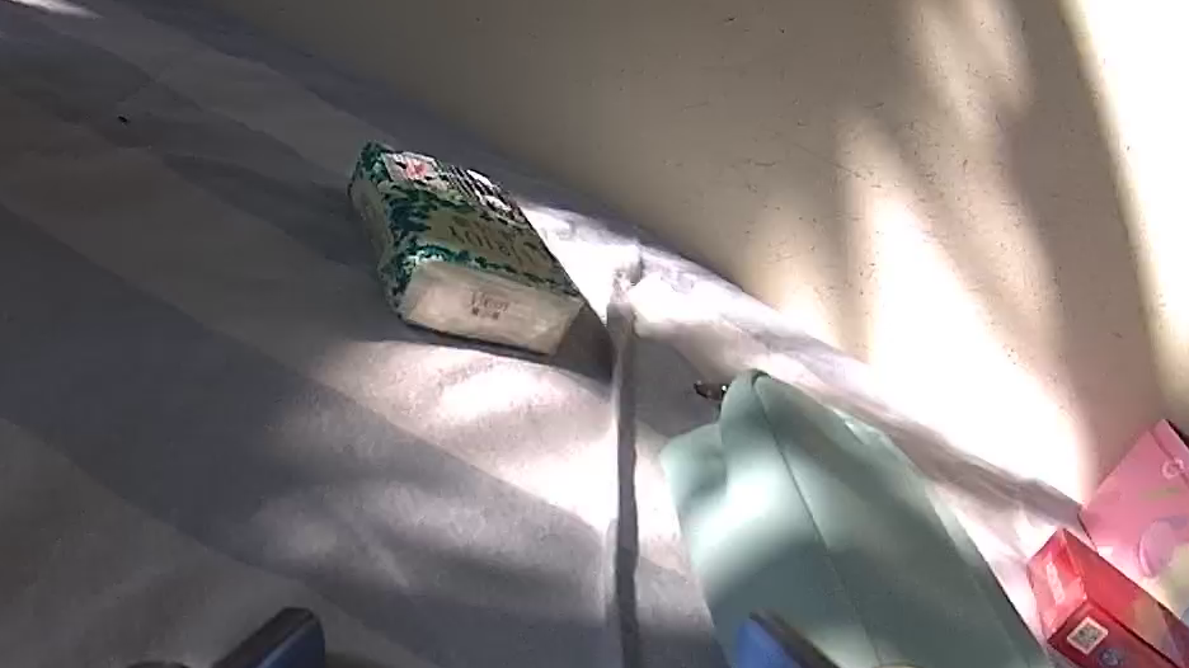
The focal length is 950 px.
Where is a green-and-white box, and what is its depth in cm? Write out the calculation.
Location: (468, 253)
Endpoints: (363, 221), (577, 292)
Span in pixels = √((577 - 363)² + (292 - 221)²) = 225 px
Real span ≈ 6.9 cm
Depth = focal length · real span / span in pixels = 950 · 6.9 / 225 = 29.1 cm
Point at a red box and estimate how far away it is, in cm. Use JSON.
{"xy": [1122, 634], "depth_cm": 29.4}
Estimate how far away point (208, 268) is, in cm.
24.6
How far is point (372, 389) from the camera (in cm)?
23.8
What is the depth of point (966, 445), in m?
0.438
